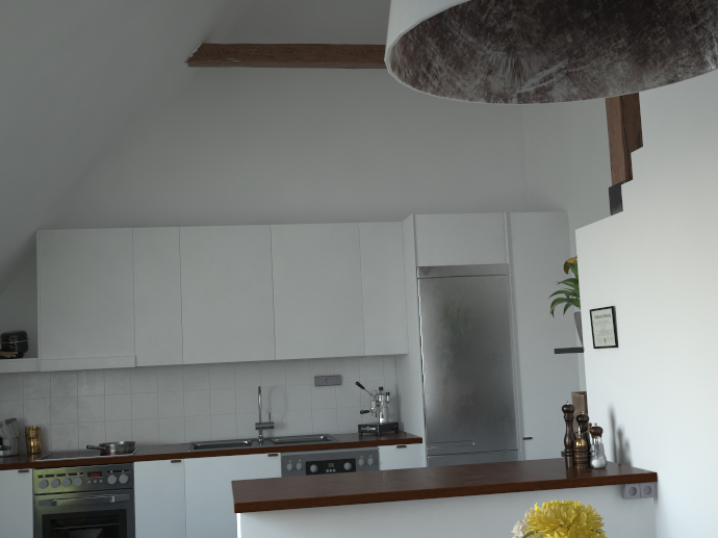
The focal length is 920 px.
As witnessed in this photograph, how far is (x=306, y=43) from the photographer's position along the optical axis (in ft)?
22.5

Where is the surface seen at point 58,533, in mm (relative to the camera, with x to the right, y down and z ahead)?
(-1788, 1575, 5520)

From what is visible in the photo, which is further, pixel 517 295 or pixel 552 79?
pixel 517 295

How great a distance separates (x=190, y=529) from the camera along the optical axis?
5.63 meters

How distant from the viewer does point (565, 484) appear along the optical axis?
3.62 meters

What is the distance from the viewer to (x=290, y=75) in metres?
6.80

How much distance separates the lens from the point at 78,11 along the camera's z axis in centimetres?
411

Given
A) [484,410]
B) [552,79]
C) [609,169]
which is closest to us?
[552,79]

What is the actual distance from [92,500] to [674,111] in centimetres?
398

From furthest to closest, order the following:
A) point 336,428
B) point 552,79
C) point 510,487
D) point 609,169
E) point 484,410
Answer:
point 336,428
point 484,410
point 609,169
point 510,487
point 552,79

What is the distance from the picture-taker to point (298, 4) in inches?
270

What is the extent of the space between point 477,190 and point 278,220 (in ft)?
4.95

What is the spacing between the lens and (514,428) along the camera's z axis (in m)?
5.97

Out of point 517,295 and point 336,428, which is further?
point 336,428

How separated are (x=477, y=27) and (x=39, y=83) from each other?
2929 mm

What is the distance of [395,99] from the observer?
690 cm

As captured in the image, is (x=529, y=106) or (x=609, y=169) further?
(x=529, y=106)

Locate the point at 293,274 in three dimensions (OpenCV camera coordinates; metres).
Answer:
(-0.43, 0.03, 6.18)

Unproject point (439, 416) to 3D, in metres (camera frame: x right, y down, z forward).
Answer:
(0.52, 0.95, 5.91)

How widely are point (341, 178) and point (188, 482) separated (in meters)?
2.44

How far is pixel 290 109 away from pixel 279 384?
1999mm

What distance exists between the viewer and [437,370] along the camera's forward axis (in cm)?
594

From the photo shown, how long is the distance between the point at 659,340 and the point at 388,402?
3.06 m
